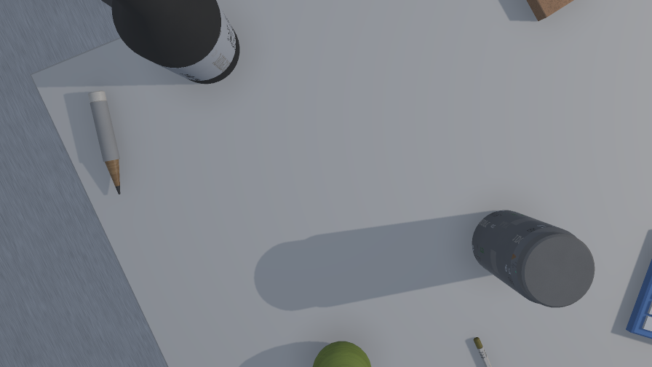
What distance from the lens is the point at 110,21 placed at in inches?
52.07

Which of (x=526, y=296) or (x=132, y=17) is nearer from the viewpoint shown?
(x=132, y=17)

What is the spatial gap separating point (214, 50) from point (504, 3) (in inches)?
13.52

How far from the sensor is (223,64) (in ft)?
1.700

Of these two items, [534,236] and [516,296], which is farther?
[516,296]

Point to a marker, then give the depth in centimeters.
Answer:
[105,135], 57.0 centimeters

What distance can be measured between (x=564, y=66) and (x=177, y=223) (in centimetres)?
47.5

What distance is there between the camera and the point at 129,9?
0.333m

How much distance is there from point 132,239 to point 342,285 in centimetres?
24.4

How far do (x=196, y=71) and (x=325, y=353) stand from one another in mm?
327

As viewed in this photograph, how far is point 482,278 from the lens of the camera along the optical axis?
628 mm

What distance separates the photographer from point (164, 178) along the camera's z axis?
0.595 m

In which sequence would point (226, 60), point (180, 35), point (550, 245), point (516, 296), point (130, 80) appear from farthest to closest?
point (516, 296)
point (130, 80)
point (226, 60)
point (550, 245)
point (180, 35)

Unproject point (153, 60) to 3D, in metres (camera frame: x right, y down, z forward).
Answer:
(-0.130, -0.093, 0.402)

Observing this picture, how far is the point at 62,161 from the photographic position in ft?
4.425

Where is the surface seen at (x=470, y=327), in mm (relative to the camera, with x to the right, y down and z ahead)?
(172, 171, 633)

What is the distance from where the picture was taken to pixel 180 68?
440 millimetres

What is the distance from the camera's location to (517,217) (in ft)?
1.858

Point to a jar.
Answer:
(534, 258)
